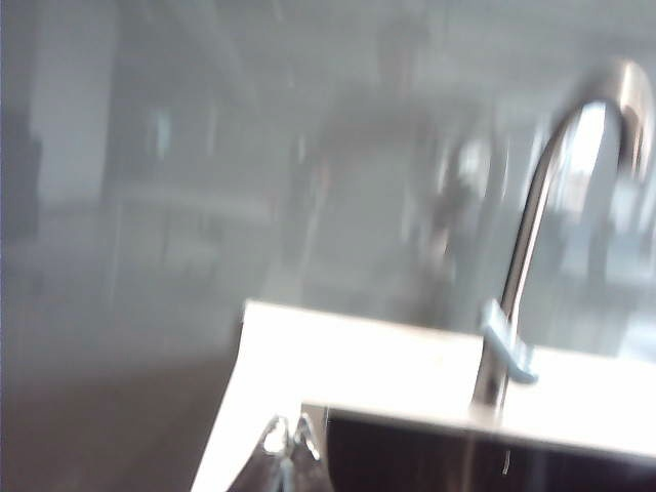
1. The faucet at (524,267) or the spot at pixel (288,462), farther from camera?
faucet at (524,267)
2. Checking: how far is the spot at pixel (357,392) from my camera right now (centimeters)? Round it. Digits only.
59
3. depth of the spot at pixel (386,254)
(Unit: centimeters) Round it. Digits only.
66
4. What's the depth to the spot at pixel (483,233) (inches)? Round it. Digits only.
26
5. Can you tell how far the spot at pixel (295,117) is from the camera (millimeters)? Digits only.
628
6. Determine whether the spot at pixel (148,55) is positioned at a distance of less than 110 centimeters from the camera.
Yes
